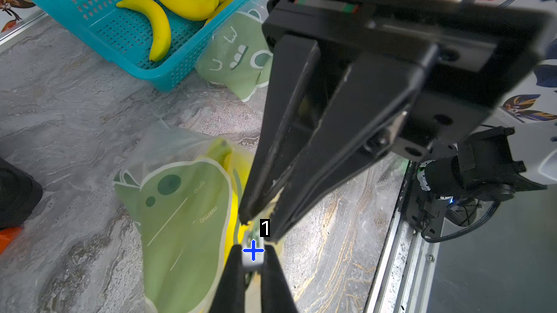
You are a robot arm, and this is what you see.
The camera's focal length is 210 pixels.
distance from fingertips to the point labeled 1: 1.1 cm
